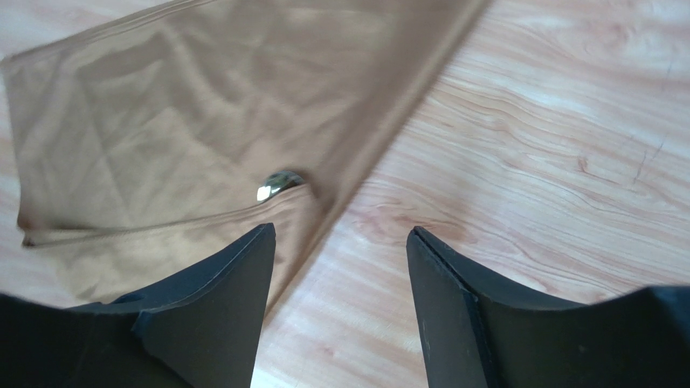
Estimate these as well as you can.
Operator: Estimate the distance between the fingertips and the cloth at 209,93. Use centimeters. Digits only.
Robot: 18.1
